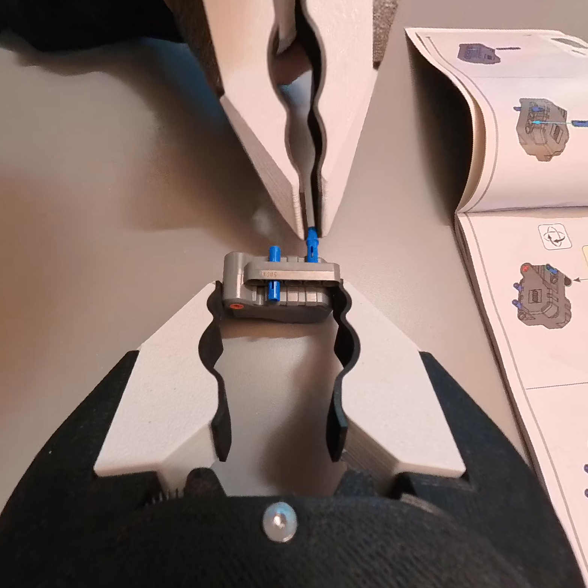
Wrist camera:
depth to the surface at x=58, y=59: 0.219 meters.
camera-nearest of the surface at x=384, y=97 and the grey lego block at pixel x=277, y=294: The grey lego block at pixel x=277, y=294.
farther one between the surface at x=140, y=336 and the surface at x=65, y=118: The surface at x=65, y=118.
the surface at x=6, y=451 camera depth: 0.123 meters.
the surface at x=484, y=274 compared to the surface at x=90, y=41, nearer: The surface at x=484, y=274.
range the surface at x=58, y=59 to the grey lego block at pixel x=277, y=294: 0.252 meters.
